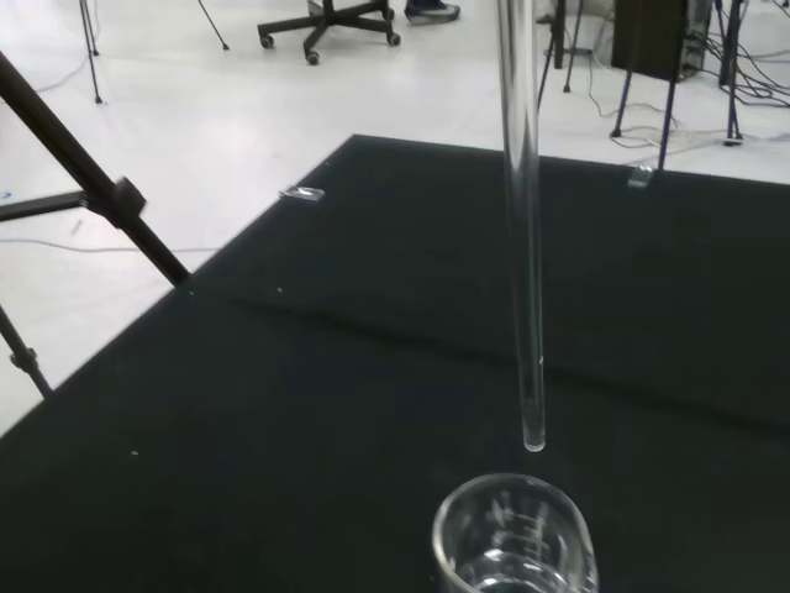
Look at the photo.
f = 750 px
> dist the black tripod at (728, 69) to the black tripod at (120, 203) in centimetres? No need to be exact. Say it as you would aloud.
two hundred thirty-nine centimetres
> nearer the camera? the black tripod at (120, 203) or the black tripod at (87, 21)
the black tripod at (120, 203)
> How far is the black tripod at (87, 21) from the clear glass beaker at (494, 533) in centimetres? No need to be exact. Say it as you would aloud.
three hundred eighty-four centimetres
